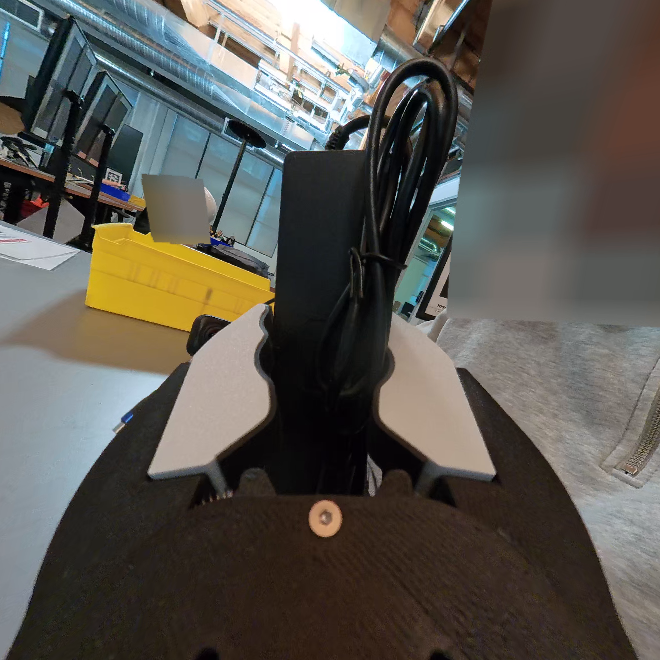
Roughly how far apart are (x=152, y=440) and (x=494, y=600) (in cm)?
7.4

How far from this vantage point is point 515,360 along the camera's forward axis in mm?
268

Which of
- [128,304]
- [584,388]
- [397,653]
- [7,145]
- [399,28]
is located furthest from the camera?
[399,28]

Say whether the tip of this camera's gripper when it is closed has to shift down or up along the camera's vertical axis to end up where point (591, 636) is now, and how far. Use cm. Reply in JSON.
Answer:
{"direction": "down", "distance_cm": 5.4}

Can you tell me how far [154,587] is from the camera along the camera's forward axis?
42mm

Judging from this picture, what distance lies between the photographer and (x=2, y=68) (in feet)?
14.088

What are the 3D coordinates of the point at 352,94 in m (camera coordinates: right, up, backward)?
(0.233, 2.403, -2.824)

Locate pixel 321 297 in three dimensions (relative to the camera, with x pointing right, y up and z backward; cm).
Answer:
(-0.3, 1.2, -10.4)

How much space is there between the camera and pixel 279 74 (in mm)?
3685

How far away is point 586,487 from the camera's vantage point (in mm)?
191

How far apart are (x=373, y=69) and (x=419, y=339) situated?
3411mm

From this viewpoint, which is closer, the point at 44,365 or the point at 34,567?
the point at 34,567

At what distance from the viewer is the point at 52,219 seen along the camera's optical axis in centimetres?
90.6

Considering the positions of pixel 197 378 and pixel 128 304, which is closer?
pixel 197 378

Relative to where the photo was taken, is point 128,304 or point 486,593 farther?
point 128,304

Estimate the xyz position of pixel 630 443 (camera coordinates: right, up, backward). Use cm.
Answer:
(20.5, -7.7, -18.8)

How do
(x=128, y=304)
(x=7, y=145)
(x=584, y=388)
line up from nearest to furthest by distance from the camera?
(x=584, y=388) < (x=128, y=304) < (x=7, y=145)

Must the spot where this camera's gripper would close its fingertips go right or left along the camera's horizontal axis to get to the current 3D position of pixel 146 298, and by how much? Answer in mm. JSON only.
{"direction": "left", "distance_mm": 248}

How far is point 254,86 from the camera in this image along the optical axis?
3808mm

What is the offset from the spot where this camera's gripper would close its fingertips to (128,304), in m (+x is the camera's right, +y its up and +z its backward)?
(-0.269, 0.025, -0.227)

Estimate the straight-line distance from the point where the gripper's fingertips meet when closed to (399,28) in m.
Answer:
3.722

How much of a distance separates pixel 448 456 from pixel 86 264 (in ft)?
2.241

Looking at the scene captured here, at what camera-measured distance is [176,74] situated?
4.156 meters

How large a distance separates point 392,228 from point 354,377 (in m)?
0.054

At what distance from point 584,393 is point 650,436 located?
0.044 metres

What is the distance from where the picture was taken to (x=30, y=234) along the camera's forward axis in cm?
55.3

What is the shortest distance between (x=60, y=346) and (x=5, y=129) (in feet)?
8.857
